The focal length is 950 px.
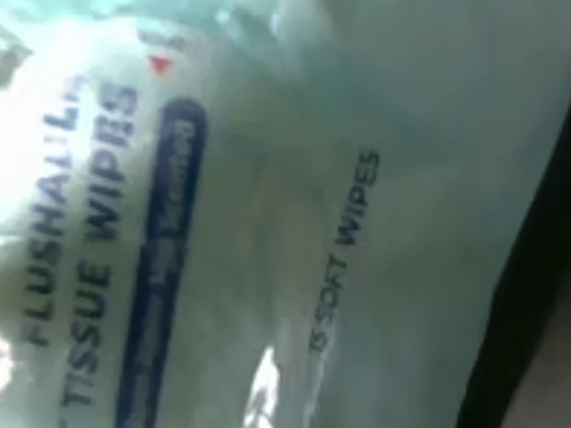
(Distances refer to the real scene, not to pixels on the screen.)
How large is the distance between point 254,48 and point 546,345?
0.048m

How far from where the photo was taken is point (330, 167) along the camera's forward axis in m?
0.093

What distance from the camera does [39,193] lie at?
3.84 inches

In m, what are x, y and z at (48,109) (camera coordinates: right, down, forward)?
(-0.024, -0.011, 0.095)

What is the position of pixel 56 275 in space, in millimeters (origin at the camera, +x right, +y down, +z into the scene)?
(-25, 7, 101)

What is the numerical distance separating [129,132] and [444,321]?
38 mm

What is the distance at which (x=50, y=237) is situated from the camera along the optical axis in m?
0.099

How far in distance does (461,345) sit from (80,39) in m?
0.050

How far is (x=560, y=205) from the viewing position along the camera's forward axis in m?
0.103

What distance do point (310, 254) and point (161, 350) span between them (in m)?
0.020

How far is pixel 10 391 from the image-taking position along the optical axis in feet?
0.353

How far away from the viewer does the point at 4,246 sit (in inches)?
3.98

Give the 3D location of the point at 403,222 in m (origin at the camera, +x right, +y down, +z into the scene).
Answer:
(0.011, 0.001, 0.095)

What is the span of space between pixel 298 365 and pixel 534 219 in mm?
30

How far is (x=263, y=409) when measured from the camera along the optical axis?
10.2cm

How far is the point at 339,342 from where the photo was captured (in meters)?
0.099

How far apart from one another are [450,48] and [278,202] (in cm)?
2.2

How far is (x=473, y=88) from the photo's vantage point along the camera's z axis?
0.091 m
